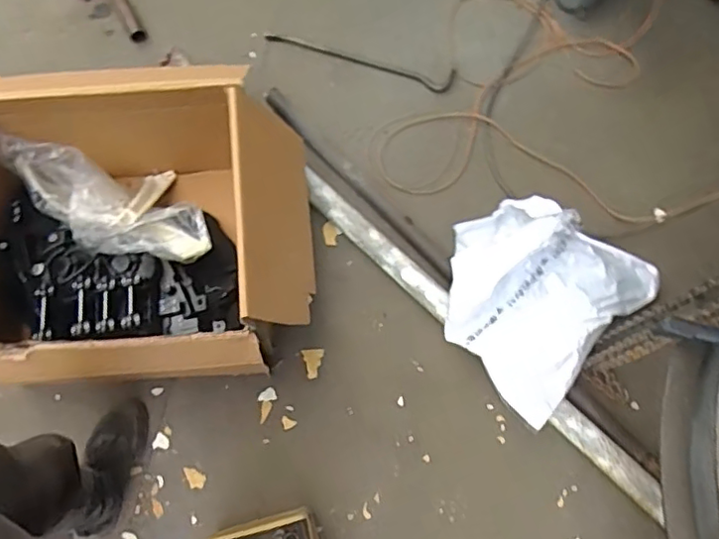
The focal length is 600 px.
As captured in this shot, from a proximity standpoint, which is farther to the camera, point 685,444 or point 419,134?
point 419,134

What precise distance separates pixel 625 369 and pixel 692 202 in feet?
1.288

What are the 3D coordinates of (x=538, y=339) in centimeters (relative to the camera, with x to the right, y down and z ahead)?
(36.0, 14.1, 121.5)

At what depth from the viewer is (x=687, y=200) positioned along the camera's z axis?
133.4 cm

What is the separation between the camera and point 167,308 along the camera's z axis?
117.5cm

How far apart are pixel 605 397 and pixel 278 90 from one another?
102.6 cm

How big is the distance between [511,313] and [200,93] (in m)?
0.740

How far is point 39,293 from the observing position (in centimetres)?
112.7

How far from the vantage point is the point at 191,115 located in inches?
46.68

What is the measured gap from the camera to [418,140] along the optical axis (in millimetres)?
1478

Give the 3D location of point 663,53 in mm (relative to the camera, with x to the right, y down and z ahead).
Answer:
(772, -548, 1533)

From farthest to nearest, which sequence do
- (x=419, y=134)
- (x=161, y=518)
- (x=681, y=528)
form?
(x=419, y=134)
(x=161, y=518)
(x=681, y=528)

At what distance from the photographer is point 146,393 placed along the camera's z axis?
1261 mm

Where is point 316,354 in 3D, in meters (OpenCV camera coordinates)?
(-0.093, 0.183, 1.292)

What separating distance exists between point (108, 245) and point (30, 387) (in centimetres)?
36.8

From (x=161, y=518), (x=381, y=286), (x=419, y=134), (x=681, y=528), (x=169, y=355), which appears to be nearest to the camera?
(x=681, y=528)

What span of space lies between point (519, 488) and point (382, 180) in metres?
0.742

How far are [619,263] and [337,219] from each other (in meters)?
0.624

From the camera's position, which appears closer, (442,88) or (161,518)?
(161,518)

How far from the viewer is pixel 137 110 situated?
113.8cm

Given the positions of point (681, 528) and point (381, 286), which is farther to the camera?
point (381, 286)

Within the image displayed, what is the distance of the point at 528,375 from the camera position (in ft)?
3.964

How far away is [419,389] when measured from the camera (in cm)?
127.3
